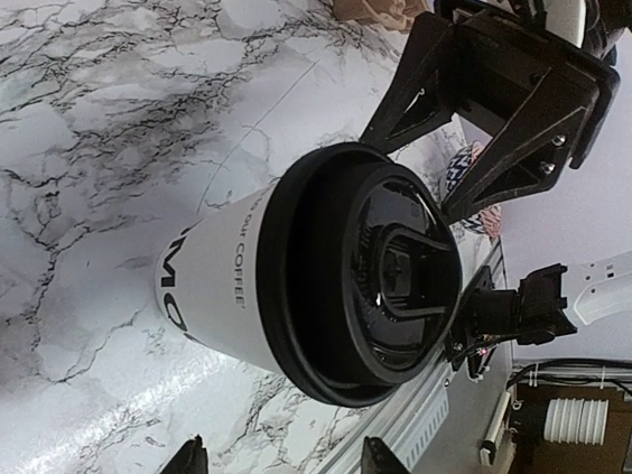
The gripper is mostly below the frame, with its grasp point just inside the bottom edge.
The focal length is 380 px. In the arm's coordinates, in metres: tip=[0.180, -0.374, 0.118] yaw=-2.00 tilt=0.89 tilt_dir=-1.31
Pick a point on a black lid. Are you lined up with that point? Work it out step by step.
Black lid: at (359, 276)
Spot straight below the gripper: (133, 383)
Error right in the picture ~ 0.015 m
Error up in the picture ~ 0.049 m
Picture right, in the arm's axes = (cos(yaw), sin(yaw)) = (cos(-2.00), sin(-2.00)) = (-0.416, -0.909)
Picture up, in the arm's axes = (-sin(yaw), cos(yaw)) = (0.909, -0.416)
Move = error right * picture right + error up * picture up = 0.015 * (-0.416, -0.909) + 0.049 * (0.909, -0.416) = (0.038, -0.034) m
New position = tip + move = (0.180, -0.374) + (0.038, -0.034) = (0.218, -0.408) m
Distance to move = sqrt(0.038**2 + (-0.034)**2) = 0.051 m
Lined up (within 0.02 m)? 0.051 >= 0.02, so no
